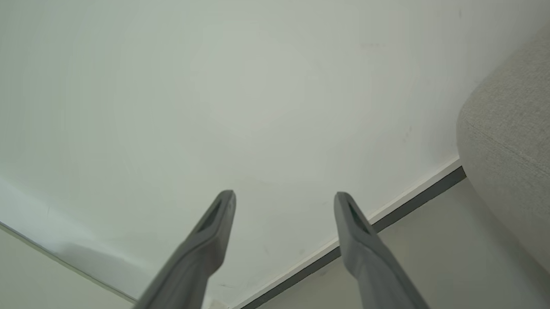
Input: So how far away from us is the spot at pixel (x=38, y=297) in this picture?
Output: 677 millimeters, roughly.
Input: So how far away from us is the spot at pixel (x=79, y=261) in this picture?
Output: 975 millimeters, roughly.
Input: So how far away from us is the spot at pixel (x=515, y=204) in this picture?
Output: 252 millimeters, roughly.
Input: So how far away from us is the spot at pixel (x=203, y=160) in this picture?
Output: 707 millimeters, roughly.
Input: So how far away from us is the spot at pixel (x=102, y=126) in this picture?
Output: 692 millimeters, roughly.
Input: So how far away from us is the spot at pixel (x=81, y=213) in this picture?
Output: 849 millimeters, roughly.
